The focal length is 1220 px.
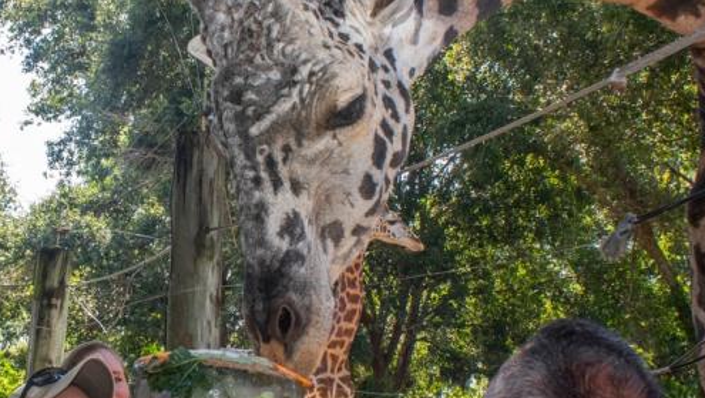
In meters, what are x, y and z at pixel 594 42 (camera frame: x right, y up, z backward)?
(2.60, 1.69, -13.54)

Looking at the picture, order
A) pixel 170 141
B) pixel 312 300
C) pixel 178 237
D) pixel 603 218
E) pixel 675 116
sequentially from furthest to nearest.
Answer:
pixel 170 141 → pixel 603 218 → pixel 675 116 → pixel 178 237 → pixel 312 300

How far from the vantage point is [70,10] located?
25.1 metres

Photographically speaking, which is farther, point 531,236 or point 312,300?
point 531,236

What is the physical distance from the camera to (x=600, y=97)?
44.8 ft

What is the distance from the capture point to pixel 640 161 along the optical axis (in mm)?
13698

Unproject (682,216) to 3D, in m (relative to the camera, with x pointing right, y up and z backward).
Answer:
(3.59, -0.19, -13.64)

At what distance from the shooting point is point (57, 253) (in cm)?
988

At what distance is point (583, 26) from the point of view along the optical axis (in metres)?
13.6

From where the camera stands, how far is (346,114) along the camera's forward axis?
4303mm

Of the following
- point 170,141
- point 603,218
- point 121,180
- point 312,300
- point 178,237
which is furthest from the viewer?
point 121,180

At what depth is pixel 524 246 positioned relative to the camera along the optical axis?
54.6 ft

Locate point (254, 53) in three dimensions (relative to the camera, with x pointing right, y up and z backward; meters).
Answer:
(-0.35, 0.51, -4.31)

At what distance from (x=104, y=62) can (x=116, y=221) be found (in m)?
3.71

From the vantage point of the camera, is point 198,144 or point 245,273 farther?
point 198,144

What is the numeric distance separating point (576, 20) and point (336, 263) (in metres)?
9.80

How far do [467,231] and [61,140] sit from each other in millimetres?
12095

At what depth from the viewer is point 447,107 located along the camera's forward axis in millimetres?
16308

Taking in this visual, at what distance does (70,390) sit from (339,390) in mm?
2648

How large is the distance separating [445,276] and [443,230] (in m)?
1.66

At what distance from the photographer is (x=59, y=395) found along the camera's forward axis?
11.1ft

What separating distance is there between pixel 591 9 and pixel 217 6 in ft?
31.8

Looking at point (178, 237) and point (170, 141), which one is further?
point (170, 141)
